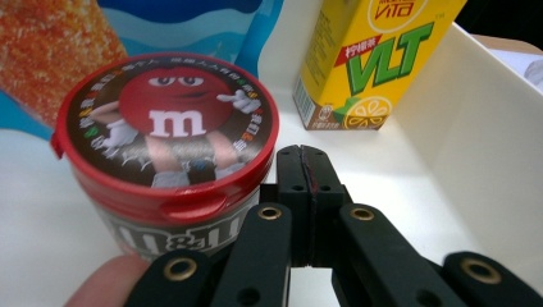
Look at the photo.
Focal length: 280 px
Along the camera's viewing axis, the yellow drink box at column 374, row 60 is 6.6 inches out.
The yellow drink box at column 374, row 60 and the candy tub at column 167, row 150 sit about 5.4 inches from each other.
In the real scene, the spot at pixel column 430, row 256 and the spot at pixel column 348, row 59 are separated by 4.8 inches, point to point.
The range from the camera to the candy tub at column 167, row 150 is 3.4 inches.
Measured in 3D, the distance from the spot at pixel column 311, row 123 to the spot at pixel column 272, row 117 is 4.5 inches.
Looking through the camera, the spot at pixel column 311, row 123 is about 7.8 inches away.
